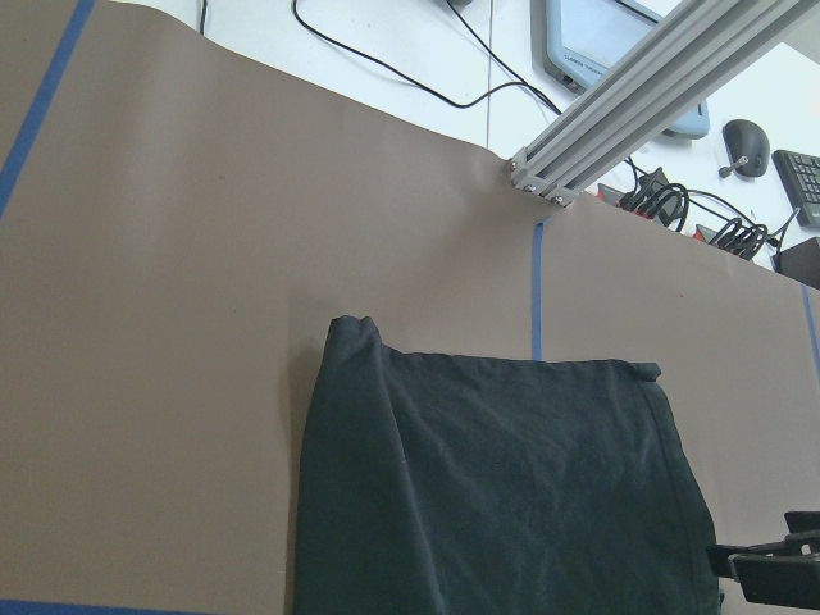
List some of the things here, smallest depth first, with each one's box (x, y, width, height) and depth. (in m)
dark green cloth: [295, 316, 424, 299], 0.414 m
black cable: [661, 183, 30, 50], 0.728 m
black computer mouse: [723, 119, 47, 58], 0.948 m

